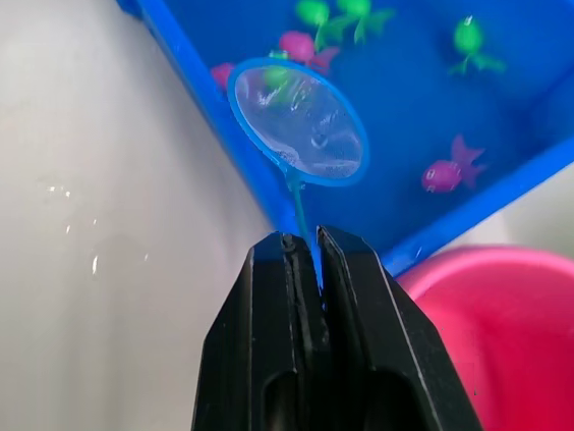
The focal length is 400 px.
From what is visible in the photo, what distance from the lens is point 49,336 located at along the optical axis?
0.728ft

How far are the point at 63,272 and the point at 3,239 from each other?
4.4 cm

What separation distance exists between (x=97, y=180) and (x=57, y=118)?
0.054 meters

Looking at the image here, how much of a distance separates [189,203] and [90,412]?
0.127m

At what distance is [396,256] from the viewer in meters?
0.170

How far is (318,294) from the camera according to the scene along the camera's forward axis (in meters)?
0.069

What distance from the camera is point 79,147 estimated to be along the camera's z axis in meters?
0.256

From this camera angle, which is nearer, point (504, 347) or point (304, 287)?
point (304, 287)

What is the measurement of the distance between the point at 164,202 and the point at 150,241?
2.6 cm

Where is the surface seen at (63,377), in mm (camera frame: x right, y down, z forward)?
(-121, 88, 215)

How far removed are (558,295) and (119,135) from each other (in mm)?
255

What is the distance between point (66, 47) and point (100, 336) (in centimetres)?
20.0

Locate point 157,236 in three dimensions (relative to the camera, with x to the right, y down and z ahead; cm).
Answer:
(-7.9, 1.3, 24.5)

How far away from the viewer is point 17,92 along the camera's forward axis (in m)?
0.265

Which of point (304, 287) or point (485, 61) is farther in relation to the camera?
point (485, 61)

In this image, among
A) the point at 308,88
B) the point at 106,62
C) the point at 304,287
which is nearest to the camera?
the point at 304,287

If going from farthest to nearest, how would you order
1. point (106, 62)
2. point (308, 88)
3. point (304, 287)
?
point (106, 62) > point (308, 88) > point (304, 287)

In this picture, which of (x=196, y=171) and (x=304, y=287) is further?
(x=196, y=171)

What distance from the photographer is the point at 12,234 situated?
239 millimetres

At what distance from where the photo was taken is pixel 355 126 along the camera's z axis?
194 mm

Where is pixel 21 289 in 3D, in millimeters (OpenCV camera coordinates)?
(-154, 43, 230)

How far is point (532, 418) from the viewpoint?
0.200 m

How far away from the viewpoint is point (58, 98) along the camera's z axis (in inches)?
10.44
